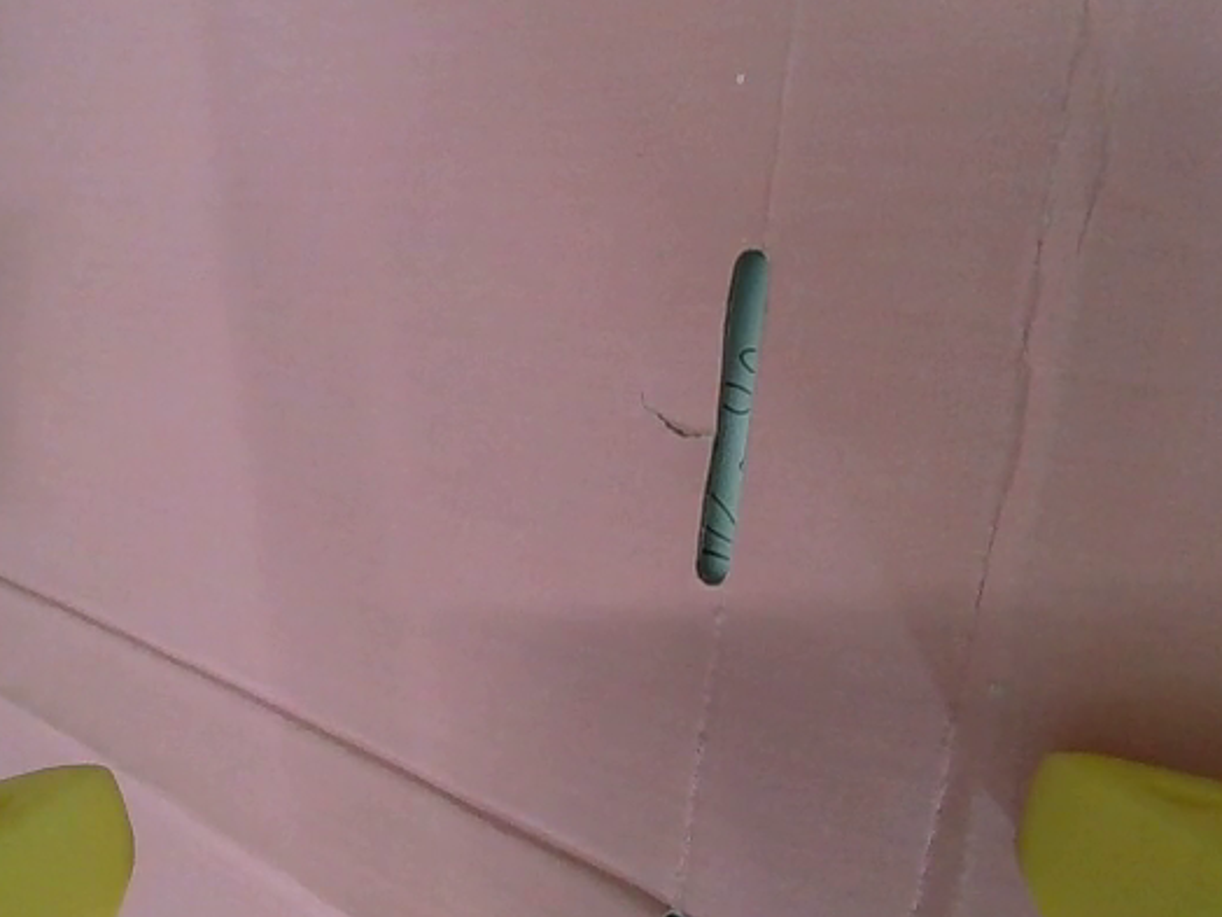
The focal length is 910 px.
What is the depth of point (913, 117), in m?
0.098
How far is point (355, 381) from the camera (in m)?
0.148
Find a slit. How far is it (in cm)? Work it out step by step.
Location: (742, 418)
Edges: (711, 584), (753, 251)
Apparent size = sqrt((753 - 711)^2 + (584 - 251)^2) = 336 px
Real size ≈ 4.1 cm
Distance from the camera = focal length * real size / apparent size = 910 * 4.1 / 336 = 11.1 cm
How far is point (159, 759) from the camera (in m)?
0.184
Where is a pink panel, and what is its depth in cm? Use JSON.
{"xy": [332, 365], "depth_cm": 15.1}
